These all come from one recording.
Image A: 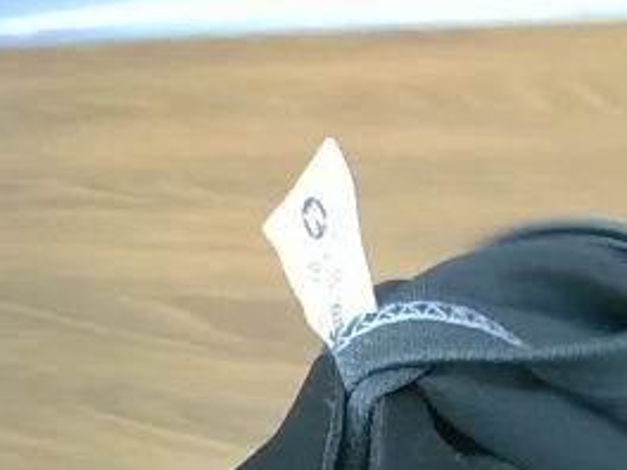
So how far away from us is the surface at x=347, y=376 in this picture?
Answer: 13.2 centimetres
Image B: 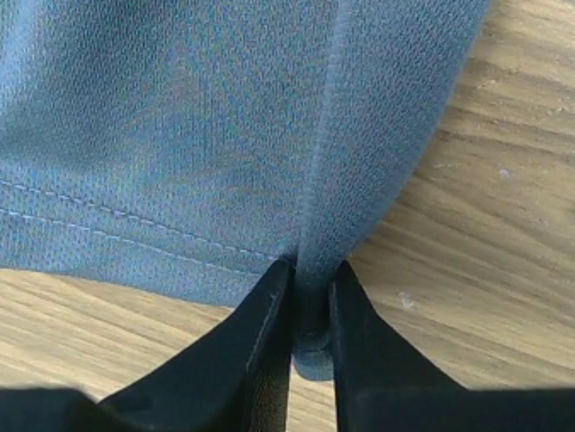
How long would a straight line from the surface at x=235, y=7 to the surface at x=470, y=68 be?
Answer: 4.1 centimetres
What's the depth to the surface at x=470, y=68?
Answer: 11.0 centimetres
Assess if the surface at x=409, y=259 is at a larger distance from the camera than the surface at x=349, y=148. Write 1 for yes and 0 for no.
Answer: 1
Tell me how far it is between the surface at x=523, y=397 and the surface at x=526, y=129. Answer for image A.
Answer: 46.8 centimetres
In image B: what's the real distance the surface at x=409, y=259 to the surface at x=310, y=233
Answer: 2.3 centimetres
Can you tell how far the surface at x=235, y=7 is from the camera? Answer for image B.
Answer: 11.1 centimetres
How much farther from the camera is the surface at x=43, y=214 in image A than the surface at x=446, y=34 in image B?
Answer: 67.4 centimetres
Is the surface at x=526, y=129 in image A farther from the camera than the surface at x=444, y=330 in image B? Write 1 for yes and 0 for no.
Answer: 1
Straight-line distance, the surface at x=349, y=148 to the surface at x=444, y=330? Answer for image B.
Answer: 5.8 centimetres
